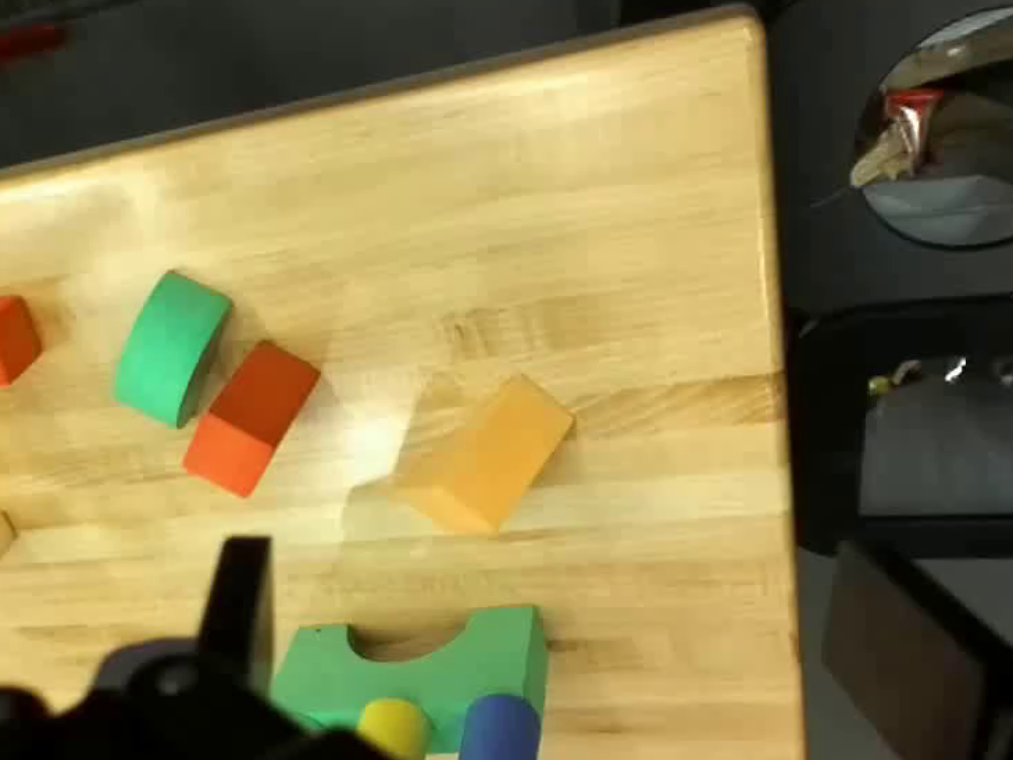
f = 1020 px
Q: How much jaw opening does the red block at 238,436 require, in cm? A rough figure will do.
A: Around 4 cm, I'd say.
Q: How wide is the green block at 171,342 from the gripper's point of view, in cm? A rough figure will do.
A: It's about 4 cm across.
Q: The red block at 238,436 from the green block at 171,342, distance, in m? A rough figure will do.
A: About 0.07 m.
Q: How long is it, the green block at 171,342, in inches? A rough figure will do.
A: About 3 in.
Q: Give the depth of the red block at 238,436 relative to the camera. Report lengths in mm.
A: 466 mm from the camera.
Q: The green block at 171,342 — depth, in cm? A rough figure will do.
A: Around 50 cm.
